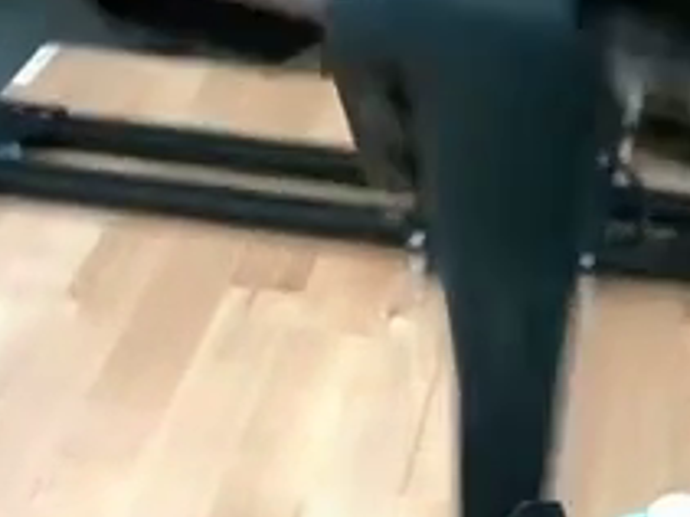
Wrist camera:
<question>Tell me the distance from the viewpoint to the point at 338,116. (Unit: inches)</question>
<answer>31.5 inches</answer>
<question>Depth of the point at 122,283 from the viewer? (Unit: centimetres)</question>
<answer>69.6 centimetres</answer>
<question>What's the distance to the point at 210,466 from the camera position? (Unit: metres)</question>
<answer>0.582 metres</answer>
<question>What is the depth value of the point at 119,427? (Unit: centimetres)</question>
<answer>60.8 centimetres</answer>
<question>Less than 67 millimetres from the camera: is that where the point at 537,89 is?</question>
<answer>No</answer>
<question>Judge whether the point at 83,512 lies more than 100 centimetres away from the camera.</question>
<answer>No</answer>
